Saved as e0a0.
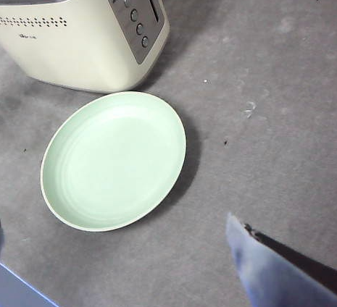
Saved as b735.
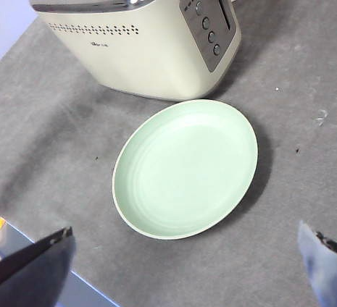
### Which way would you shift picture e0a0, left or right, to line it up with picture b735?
right

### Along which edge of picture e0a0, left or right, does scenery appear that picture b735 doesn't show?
right

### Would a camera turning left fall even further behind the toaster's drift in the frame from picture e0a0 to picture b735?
yes

